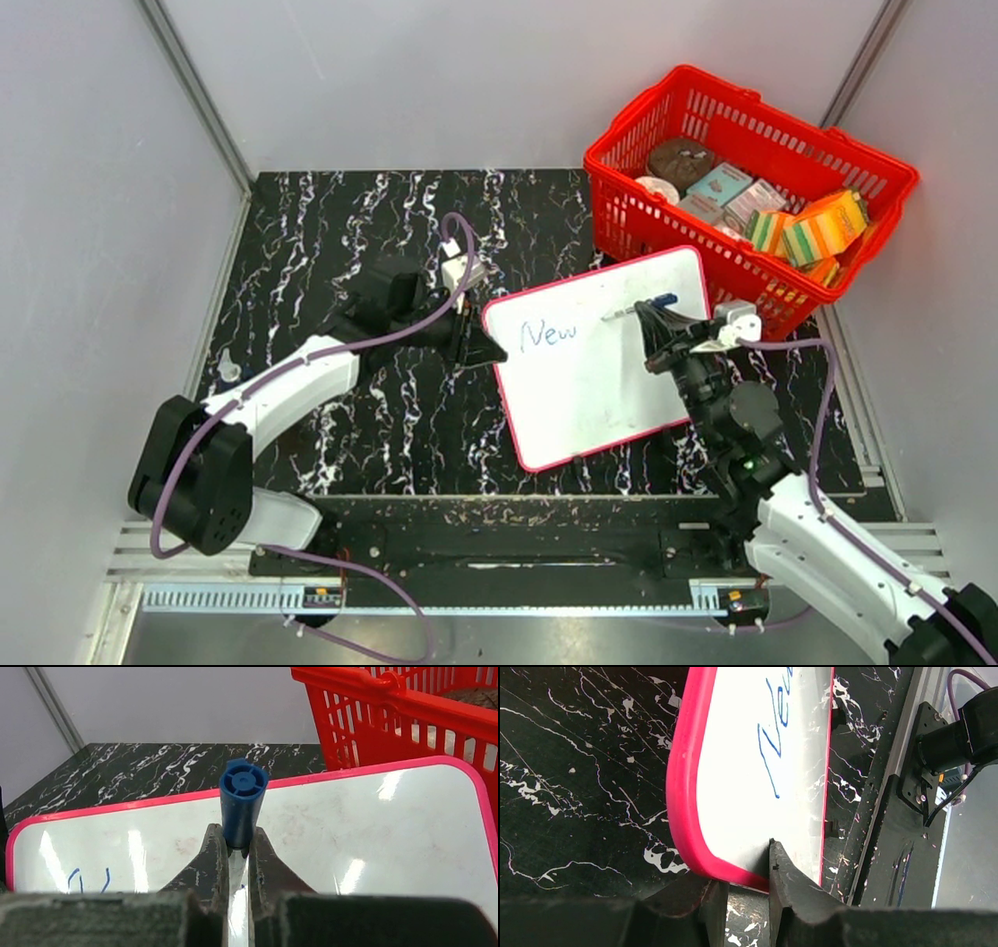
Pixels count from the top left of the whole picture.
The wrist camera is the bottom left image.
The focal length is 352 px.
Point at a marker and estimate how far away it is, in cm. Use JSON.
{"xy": [244, 798], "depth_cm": 8.9}
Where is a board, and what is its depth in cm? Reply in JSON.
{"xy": [385, 832], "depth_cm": 22.5}
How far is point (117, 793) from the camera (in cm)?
70.4
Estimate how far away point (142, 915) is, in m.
0.036
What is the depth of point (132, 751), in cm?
84.9
